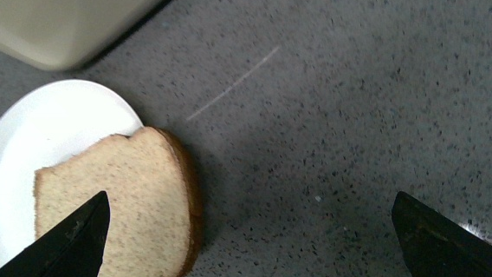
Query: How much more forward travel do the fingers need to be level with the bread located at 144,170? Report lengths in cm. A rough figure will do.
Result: Approximately 9 cm
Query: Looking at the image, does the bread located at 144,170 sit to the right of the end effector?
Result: No
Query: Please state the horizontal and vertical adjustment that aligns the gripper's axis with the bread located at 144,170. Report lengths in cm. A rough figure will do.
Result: Left by 5 cm; down by 6 cm
